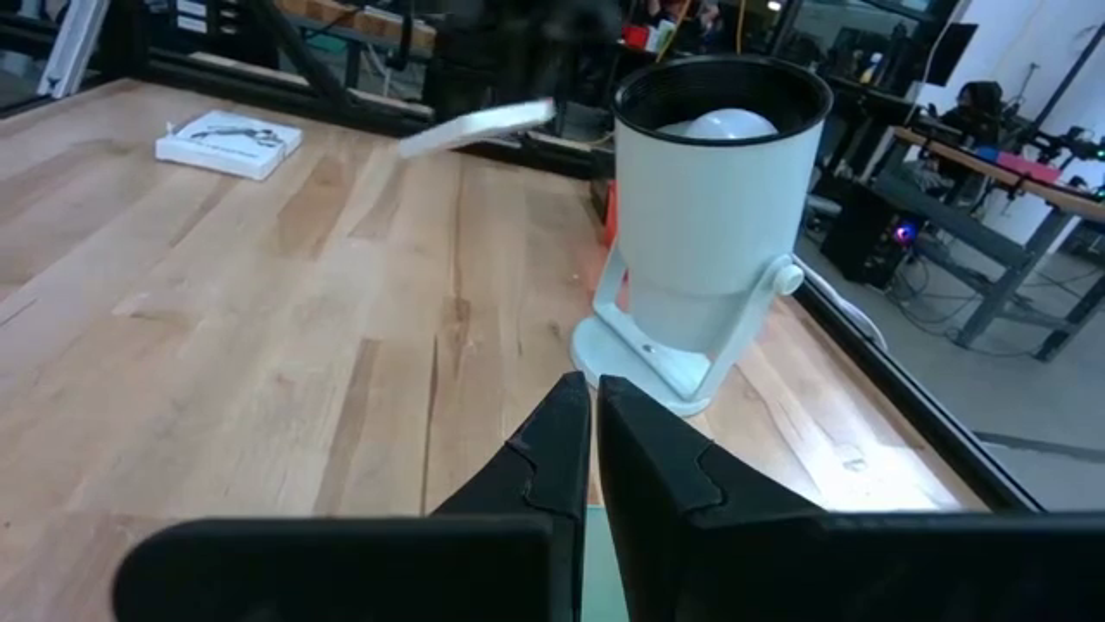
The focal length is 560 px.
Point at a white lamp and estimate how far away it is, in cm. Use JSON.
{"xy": [712, 187], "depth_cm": 26.4}
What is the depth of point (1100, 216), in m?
2.418
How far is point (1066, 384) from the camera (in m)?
2.852
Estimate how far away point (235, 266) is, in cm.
37.0
